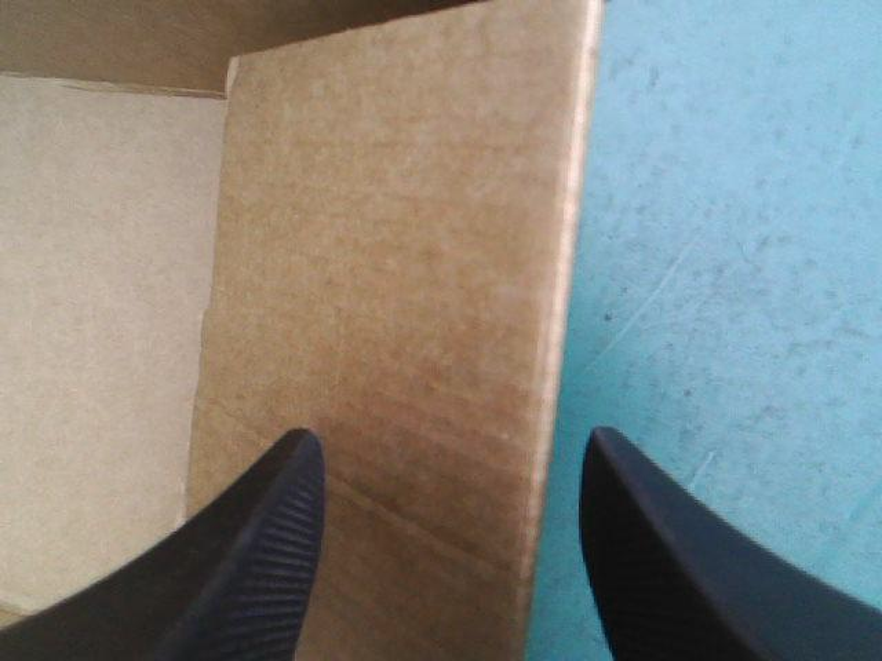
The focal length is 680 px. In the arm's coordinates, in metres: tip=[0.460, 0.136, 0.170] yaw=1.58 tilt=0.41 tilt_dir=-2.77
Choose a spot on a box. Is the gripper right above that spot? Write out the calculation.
Box: pixel (387, 248)
Going straight down, the gripper lands at: (447, 477)
Error right in the picture ≈ -0.011 m
Error up in the picture ≈ 0.041 m
Picture right, in the arm's axes = (cos(yaw), sin(yaw)) = (cos(1.58), sin(1.58)) = (-0.009, 1.000)
Picture up, in the arm's axes = (-sin(yaw), cos(yaw)) = (-1.000, -0.009)
Move = error right * picture right + error up * picture up = -0.011 * (-0.009, 1.000) + 0.041 * (-1.000, -0.009) = (-0.041, -0.011) m
Goal = tip + move = (0.460, 0.136) + (-0.041, -0.011) = (0.419, 0.125) m
Length of the move = sqrt((-0.041)^2 + (-0.011)^2) = 0.042 m
Lined up (within 0.02 m)? 0.042 >= 0.02, so no
